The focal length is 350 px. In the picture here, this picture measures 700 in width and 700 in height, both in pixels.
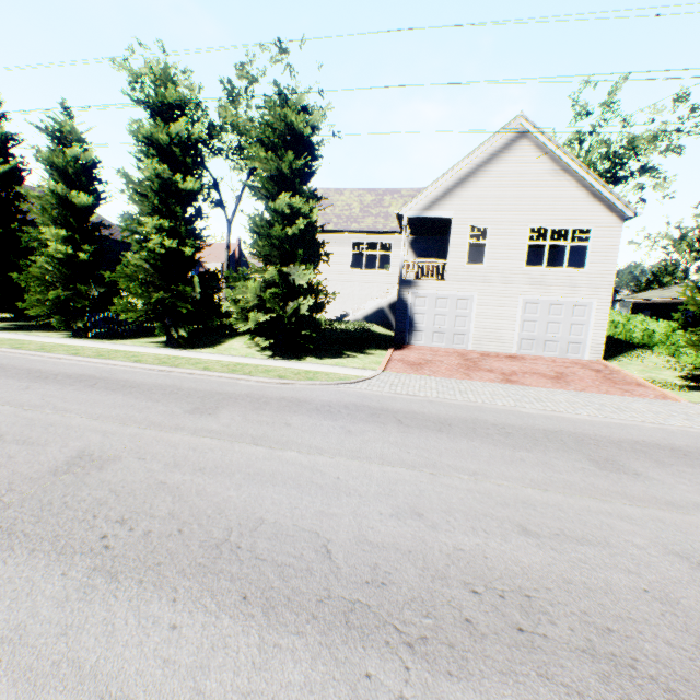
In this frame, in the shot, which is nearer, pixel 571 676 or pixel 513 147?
pixel 571 676

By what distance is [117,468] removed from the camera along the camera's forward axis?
5.00 metres

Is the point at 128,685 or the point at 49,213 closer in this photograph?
the point at 128,685

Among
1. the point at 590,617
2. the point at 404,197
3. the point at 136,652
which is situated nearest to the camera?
the point at 136,652

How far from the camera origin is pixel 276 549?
359cm

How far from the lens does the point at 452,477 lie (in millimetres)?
5355

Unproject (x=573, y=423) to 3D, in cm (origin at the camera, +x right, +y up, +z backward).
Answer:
(538, -177, -841)

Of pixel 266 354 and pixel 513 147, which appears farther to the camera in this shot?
pixel 513 147

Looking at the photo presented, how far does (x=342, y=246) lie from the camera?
79.6 feet

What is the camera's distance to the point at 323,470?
209 inches

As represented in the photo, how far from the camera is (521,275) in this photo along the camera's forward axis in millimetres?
17500

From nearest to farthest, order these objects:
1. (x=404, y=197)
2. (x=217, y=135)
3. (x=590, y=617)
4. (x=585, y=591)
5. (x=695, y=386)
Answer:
(x=590, y=617) < (x=585, y=591) < (x=695, y=386) < (x=404, y=197) < (x=217, y=135)

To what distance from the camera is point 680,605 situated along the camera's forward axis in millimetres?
3203

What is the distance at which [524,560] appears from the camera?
3.66m

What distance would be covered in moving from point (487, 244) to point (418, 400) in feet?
38.3

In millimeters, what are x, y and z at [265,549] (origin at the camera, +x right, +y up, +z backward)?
(-868, -2043, -3582)

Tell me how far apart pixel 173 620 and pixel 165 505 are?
1.69 meters

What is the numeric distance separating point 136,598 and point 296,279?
1220cm

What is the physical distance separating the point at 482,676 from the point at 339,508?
2208 mm

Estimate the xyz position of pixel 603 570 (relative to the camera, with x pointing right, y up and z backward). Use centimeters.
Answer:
(259, -226, -358)

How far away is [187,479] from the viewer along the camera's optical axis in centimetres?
482

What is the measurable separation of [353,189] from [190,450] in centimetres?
2720

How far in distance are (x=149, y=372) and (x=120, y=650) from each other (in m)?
9.90
